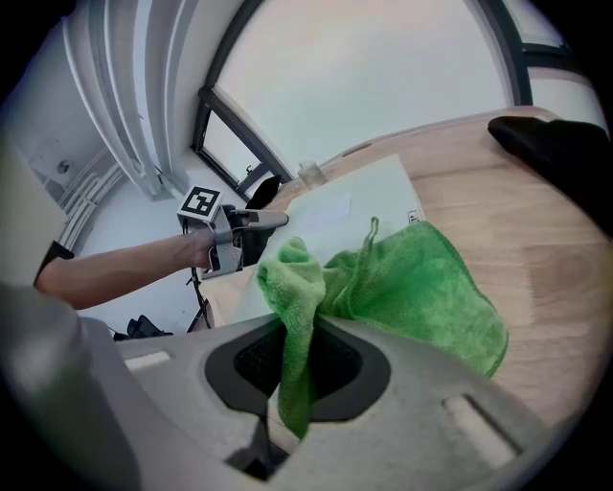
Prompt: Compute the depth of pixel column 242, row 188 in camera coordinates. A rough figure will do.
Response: ~178 centimeters

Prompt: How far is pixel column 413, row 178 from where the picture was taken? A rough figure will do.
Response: ~21 centimeters

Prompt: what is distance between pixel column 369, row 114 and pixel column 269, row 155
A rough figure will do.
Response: ~85 centimeters

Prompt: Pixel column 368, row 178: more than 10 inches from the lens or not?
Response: No

